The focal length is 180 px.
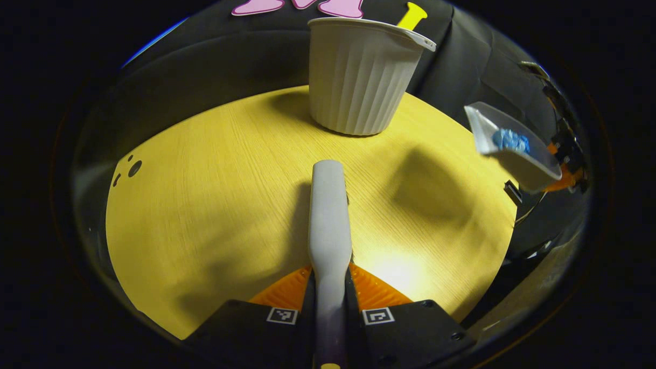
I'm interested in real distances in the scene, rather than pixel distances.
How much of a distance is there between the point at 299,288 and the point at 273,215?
10.1 cm

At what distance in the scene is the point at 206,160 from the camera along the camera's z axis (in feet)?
0.690

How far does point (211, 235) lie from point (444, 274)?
0.883 feet

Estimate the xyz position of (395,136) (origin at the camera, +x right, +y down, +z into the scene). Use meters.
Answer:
(0.122, -0.101, 0.285)

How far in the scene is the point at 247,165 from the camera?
0.211m

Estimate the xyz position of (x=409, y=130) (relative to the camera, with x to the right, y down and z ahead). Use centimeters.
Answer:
(16.2, -12.4, 30.4)

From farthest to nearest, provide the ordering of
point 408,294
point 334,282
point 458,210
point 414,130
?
point 414,130 > point 458,210 > point 408,294 > point 334,282

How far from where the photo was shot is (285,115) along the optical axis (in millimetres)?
290

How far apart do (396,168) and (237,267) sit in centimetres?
24.3

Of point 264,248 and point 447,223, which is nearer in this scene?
point 264,248

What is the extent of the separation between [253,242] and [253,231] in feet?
0.043

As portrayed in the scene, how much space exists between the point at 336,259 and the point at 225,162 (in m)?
0.207

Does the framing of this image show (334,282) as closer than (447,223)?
Yes

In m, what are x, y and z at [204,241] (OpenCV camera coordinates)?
(-0.137, 0.070, 0.144)

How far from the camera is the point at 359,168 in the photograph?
0.227m

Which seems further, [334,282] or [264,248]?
[264,248]

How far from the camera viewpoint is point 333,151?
0.796 ft

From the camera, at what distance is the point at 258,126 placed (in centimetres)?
26.5

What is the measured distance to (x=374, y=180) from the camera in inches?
8.51

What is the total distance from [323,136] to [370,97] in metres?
0.099

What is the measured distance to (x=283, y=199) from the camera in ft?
0.615

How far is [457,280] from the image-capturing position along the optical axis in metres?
0.133

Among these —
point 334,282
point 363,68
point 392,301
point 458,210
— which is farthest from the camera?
point 458,210
